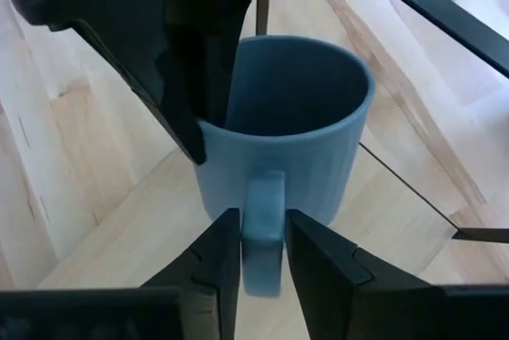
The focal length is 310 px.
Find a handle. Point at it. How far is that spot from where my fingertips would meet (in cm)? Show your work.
Where the fingertips would meet: at (270, 221), depth ≈ 10.9 cm
Handle: at (264, 208), depth ≈ 10.3 cm
Ahead = object depth - fingertip depth = 10.3 - 10.9 = -0.6 cm
Right of the fingertips ≈ -0.3 cm
Down from the fingertips ≈ -0.5 cm
Total distance = √(ahead² + right² + down²) = √((-0.6)² + (-0.3)² + (-0.5)²) = 0.8 cm
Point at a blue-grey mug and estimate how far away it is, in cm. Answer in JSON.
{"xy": [281, 150], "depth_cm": 11.4}
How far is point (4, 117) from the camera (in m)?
0.30
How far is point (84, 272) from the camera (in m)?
0.23
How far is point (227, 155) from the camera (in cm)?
12.1
